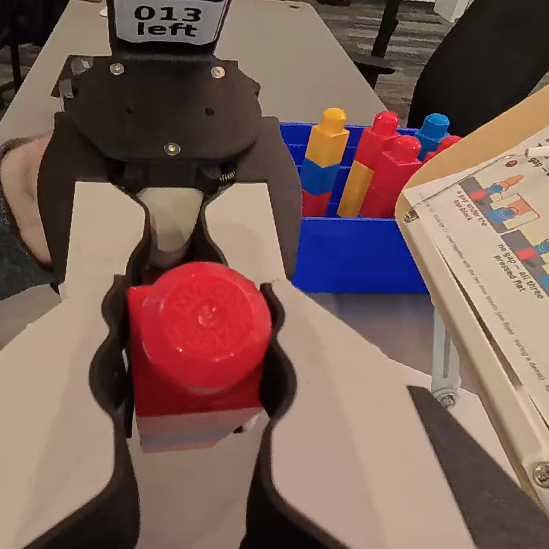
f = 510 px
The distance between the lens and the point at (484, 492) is 0.076 m.
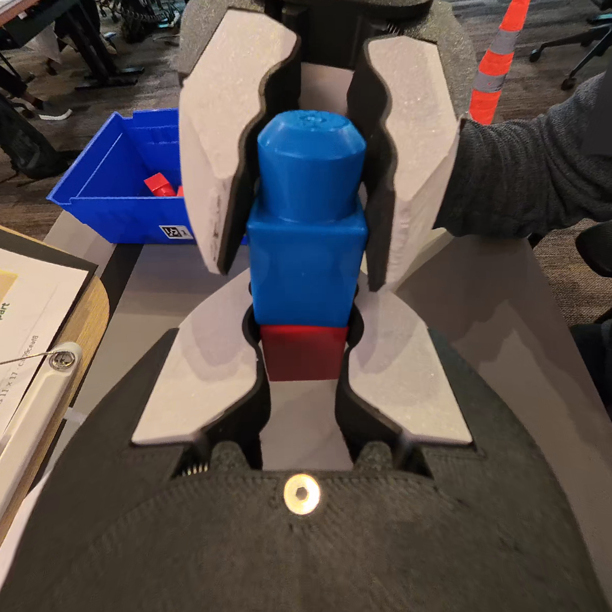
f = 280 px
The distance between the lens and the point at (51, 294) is 0.181 m.
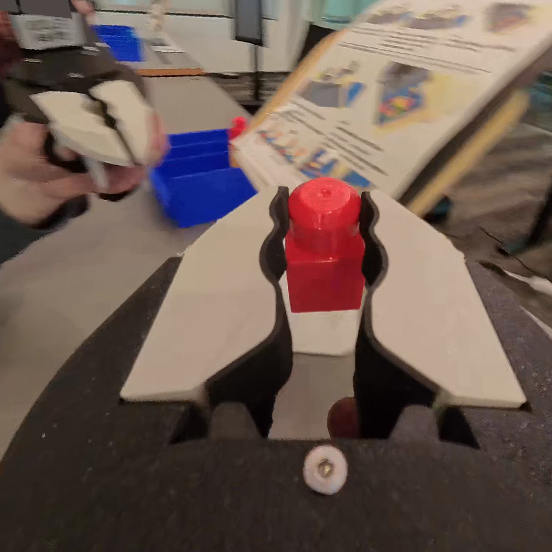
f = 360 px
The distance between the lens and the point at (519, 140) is 3.122 m.
